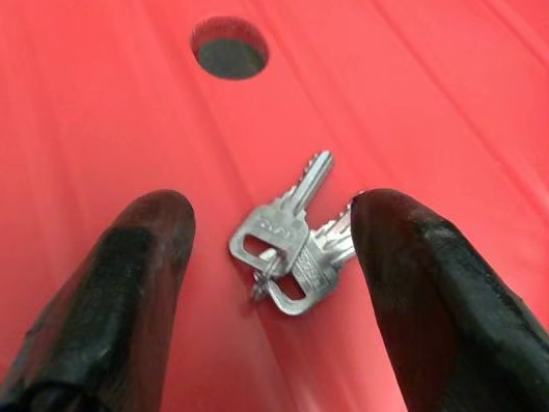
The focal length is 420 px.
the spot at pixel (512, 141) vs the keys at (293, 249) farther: the spot at pixel (512, 141)
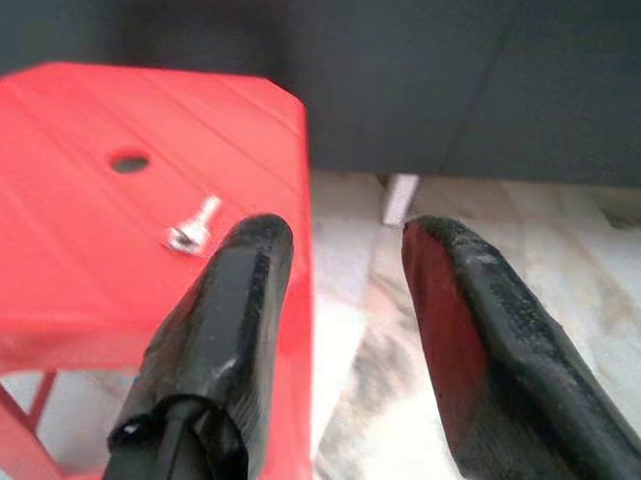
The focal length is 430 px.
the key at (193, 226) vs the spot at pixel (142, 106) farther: the spot at pixel (142, 106)
